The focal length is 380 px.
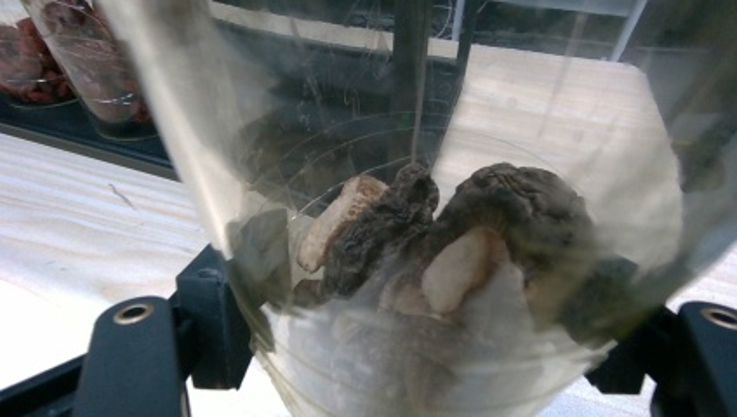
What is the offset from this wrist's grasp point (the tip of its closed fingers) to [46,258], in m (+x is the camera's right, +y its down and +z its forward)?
(-0.174, 0.019, 0.080)

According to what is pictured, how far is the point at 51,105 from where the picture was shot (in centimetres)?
27.2

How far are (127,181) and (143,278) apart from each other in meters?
0.083

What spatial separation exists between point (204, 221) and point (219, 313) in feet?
0.471

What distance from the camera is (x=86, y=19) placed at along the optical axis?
0.199 metres

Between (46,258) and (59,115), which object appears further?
(59,115)

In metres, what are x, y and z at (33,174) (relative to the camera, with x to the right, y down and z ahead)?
(-0.213, -0.021, 0.239)

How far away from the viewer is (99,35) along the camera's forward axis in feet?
0.672

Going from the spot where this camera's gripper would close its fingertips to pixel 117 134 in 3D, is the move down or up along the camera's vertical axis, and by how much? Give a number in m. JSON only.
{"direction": "up", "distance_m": 0.054}

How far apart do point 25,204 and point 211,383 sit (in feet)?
0.755

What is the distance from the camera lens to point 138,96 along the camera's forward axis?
23.1cm

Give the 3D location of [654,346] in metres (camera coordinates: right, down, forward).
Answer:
(0.051, 0.024, 0.066)

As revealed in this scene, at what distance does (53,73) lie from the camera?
26.3 cm

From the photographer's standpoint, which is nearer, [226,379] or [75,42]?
[226,379]

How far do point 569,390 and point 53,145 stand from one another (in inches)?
13.17

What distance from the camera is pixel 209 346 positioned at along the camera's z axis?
69 millimetres

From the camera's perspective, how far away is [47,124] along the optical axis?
0.846ft

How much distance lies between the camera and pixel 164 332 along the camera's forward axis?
2.26 inches

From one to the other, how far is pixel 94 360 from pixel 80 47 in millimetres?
223

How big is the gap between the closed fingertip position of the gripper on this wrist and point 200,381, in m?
0.064

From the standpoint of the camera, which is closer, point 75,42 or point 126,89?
point 75,42

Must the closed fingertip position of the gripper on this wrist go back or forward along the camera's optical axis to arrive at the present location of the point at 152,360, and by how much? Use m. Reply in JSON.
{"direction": "back", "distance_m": 0.061}

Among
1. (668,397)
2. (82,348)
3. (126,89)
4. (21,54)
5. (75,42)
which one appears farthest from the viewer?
(21,54)

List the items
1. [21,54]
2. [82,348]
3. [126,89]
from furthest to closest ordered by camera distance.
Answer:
[21,54]
[126,89]
[82,348]

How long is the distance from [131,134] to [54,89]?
3.24 inches

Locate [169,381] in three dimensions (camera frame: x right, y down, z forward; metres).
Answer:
(-0.026, 0.022, 0.048)

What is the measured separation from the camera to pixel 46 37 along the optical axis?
0.205 m
